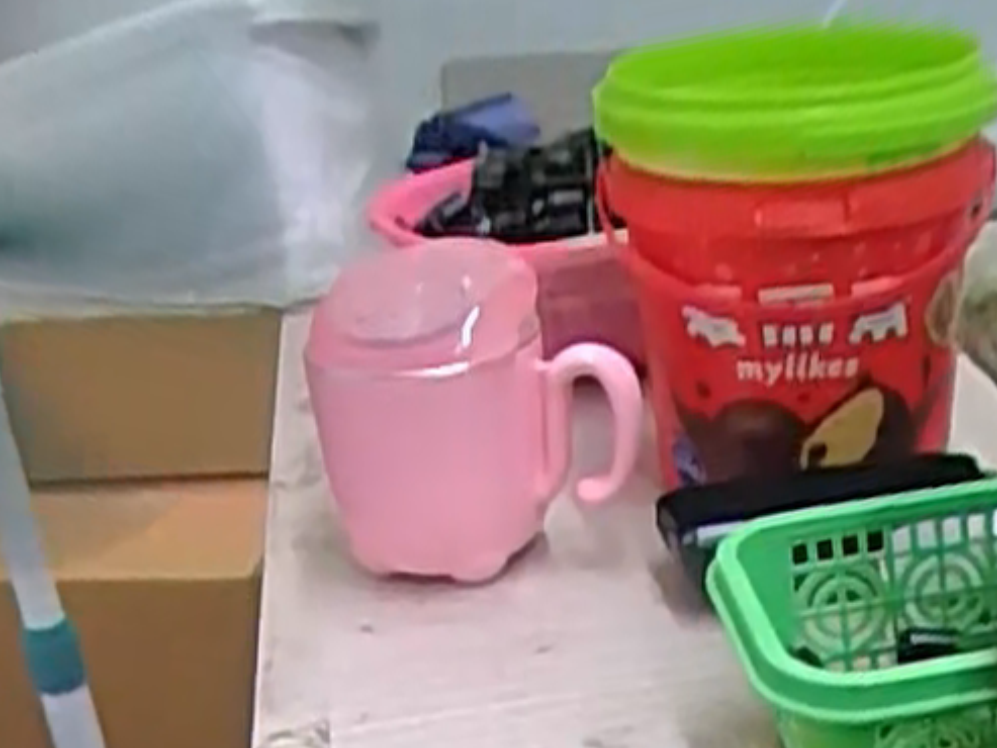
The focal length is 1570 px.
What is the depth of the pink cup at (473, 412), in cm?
54.0
